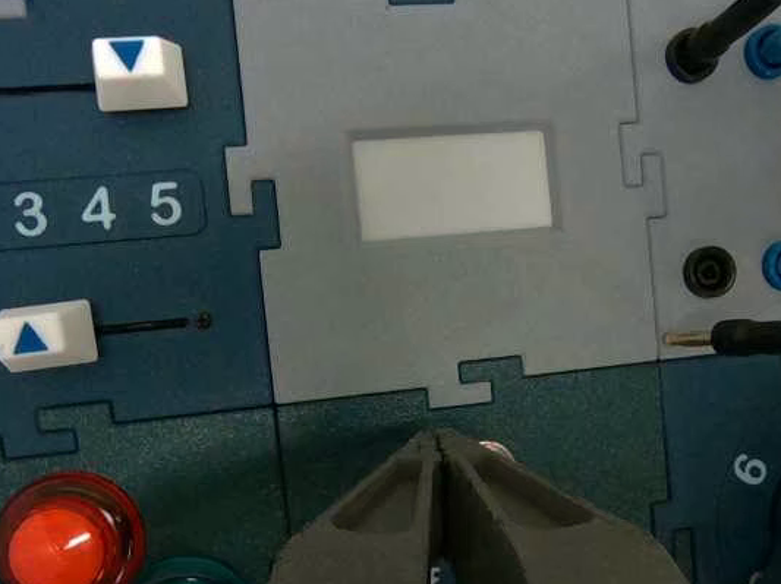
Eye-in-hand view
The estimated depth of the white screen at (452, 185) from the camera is 15.7 cm.
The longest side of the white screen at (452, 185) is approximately 4.8 cm.
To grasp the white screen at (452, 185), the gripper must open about 2.5 cm.
